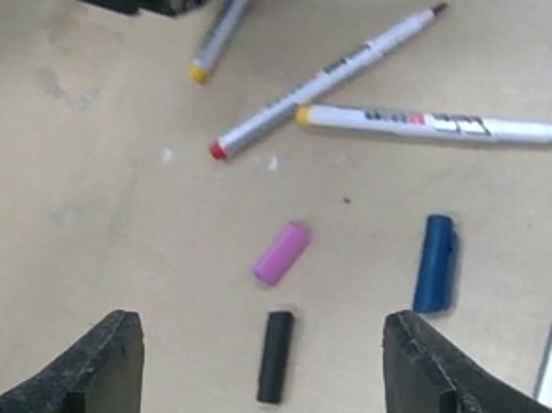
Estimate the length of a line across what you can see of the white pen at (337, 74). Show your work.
Real span ≈ 13.4 cm
Edges: (212, 155), (446, 5)
Span in the image = sqrt((446 - 212)^2 + (155 - 5)^2) = 278 px
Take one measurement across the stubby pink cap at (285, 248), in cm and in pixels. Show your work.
Real span ≈ 3.4 cm
Edges: (259, 282), (305, 225)
Span in the image = sqrt((305 - 259)^2 + (282 - 225)^2) = 73 px
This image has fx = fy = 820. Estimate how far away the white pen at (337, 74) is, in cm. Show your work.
Distance from the camera = focal length * real span / span in the image = 820 * 13.4 / 278 = 39.5 cm
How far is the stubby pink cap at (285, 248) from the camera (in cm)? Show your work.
Distance from the camera = focal length * real span / span in the image = 820 * 3.4 / 73 = 38.2 cm
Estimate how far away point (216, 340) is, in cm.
39.5
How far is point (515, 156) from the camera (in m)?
0.333
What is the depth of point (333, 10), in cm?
40.2
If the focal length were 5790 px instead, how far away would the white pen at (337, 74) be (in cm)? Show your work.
Distance from the camera = focal length * real span / span in the image = 5790 * 13.4 / 278 = 279.1 cm
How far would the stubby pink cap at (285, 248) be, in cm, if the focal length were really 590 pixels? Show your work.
Distance from the camera = focal length * real span / span in the image = 590 * 3.4 / 73 = 27.5 cm
